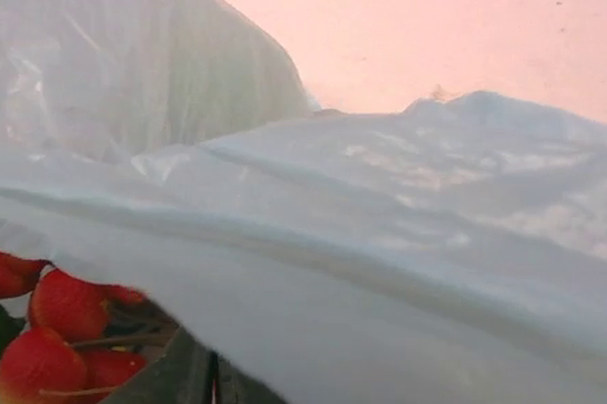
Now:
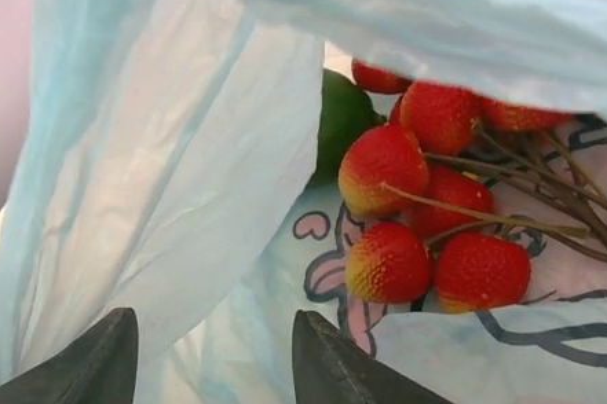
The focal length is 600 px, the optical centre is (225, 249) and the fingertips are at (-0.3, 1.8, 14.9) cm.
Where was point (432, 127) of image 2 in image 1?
[69, 320]
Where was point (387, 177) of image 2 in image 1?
[46, 383]
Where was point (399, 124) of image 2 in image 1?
[39, 326]
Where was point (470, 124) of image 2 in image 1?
[101, 307]
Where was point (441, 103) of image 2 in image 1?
[68, 299]
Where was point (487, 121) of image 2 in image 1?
[115, 300]
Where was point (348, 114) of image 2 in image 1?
out of view
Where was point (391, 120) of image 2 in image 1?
[30, 322]
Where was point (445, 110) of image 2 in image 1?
[74, 304]
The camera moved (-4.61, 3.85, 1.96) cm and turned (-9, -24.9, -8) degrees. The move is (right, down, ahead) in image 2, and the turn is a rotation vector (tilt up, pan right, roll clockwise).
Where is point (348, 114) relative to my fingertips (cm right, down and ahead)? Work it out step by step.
Same point in image 1: out of view, so can't triangulate
Depth ≈ 29.6 cm
Right of the camera = (x - centre x) · depth / focal length = (348 - 225) · 29.6 / 600 = 6.1 cm
Down from the camera = (y - centre y) · depth / focal length = (114 - 249) · 29.6 / 600 = -6.7 cm
From the fingertips = (right, down, depth) - fingertips = (6.1, -6.7, 29.6) - (-0.3, 1.8, 14.9) = (6.4, -8.5, 14.7) cm
If I closed now, would that point be between the fingertips? no
